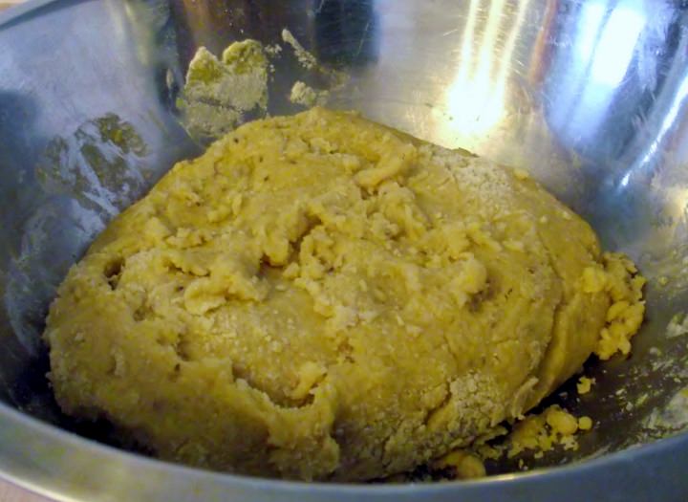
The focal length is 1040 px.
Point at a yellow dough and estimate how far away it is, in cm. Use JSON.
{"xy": [332, 304], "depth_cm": 30.5}
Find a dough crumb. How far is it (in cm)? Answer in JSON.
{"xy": [546, 432], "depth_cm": 32.3}
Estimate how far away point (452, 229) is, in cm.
32.5
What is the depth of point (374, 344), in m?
0.300
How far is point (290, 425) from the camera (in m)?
0.284
